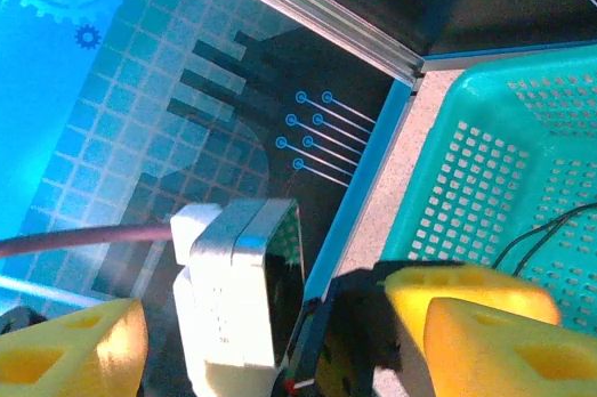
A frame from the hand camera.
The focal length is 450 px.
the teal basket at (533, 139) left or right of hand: right
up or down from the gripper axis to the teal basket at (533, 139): down
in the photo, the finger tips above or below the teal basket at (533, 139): below
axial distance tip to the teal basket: 0.307 metres
